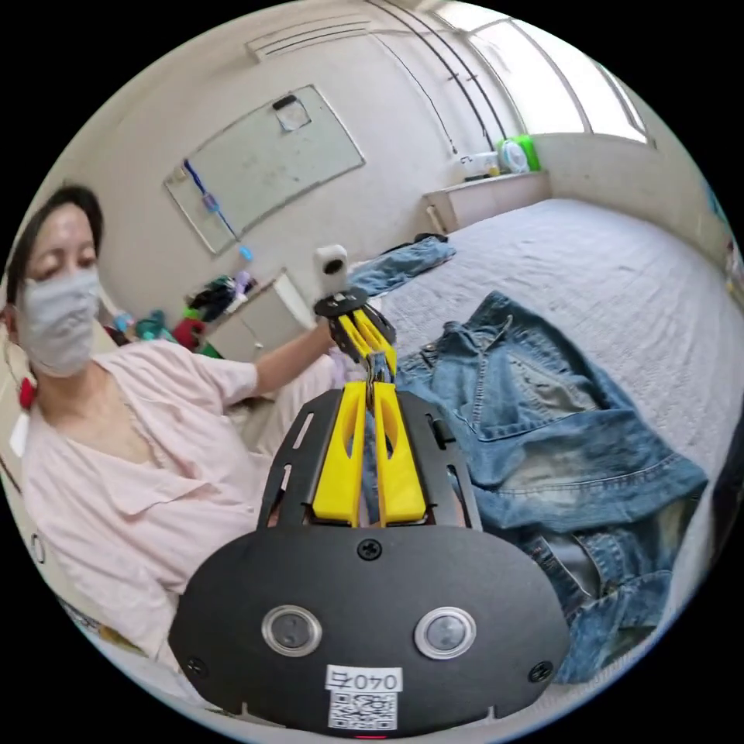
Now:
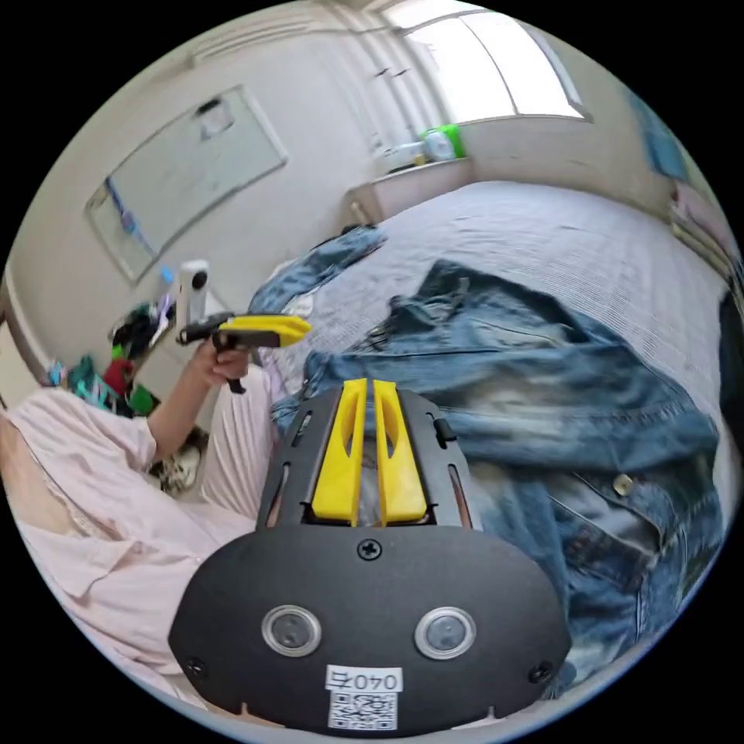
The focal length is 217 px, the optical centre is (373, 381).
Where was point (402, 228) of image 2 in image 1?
[471, 243]
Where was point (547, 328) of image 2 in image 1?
[570, 377]
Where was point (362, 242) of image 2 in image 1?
[431, 255]
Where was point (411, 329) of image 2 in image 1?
[457, 352]
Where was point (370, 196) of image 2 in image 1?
[444, 203]
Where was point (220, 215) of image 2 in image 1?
[300, 206]
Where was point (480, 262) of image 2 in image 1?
[533, 296]
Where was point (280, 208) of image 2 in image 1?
[358, 206]
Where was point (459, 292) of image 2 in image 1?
[504, 327]
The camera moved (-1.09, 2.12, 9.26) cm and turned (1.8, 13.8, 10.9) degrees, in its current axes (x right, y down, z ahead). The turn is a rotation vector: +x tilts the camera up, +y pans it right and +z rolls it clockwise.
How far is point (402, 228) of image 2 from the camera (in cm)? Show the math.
Match in image 1: (471, 243)
Lens distortion: too large to triangulate
Estimated depth ≈ 86.5 cm
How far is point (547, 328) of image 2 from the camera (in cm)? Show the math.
Match in image 1: (570, 377)
Lens distortion: too large to triangulate
Estimated depth ≈ 26.4 cm
